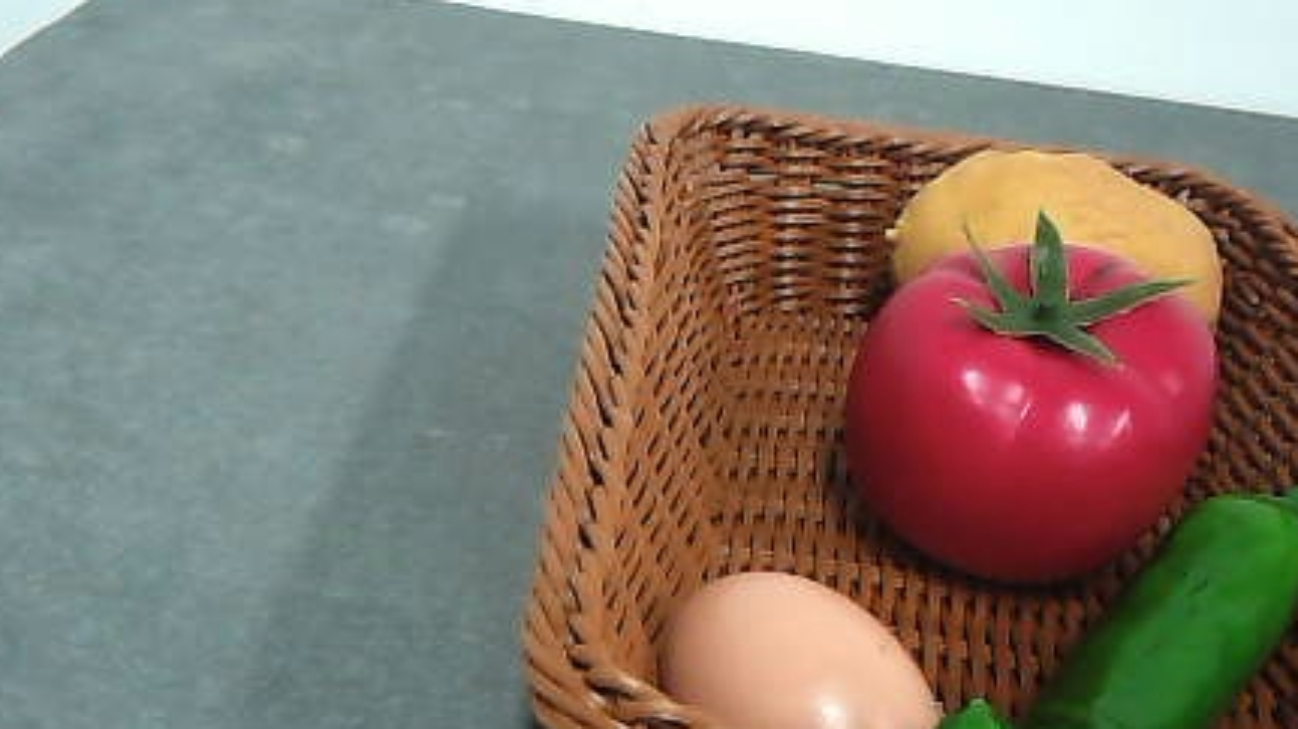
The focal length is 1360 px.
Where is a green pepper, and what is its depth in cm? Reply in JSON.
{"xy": [1136, 694], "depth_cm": 26.3}
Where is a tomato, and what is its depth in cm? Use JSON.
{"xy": [1022, 453], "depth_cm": 29.2}
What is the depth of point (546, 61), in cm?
65.4
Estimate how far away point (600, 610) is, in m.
0.231
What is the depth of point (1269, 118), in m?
0.703
